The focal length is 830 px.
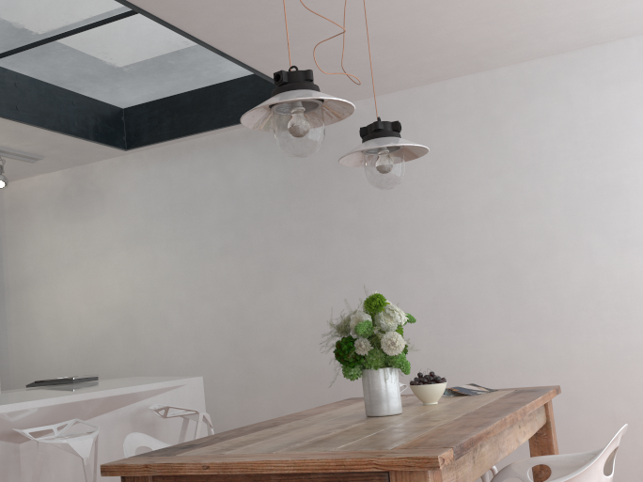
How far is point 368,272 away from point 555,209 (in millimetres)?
1165

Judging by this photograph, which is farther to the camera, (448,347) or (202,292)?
(202,292)

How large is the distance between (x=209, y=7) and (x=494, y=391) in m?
2.07

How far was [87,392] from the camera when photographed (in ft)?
13.5

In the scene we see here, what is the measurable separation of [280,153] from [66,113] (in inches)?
56.0

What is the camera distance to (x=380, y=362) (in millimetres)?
2958

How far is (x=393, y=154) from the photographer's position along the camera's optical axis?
338cm

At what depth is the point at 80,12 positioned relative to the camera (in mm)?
4223

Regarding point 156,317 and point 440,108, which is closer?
point 440,108

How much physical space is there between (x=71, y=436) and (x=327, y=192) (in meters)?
2.38

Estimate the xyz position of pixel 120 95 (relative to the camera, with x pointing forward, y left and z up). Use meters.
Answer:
(5.62, 1.37, 1.00)

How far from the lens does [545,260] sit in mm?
4817

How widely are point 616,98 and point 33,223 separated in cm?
423

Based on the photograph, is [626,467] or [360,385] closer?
[626,467]

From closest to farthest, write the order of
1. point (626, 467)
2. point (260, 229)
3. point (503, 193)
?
point (626, 467) → point (503, 193) → point (260, 229)

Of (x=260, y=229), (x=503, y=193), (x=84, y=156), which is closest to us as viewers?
(x=503, y=193)

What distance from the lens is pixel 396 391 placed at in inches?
117

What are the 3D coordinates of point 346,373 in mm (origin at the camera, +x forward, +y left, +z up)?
(2982, -88, -473)

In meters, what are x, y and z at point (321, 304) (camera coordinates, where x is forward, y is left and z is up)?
(5.34, 0.01, -0.41)

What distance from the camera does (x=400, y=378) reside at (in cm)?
510

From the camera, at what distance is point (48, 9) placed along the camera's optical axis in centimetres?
414

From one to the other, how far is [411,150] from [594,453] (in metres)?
1.46

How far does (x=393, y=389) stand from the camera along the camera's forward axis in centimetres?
296
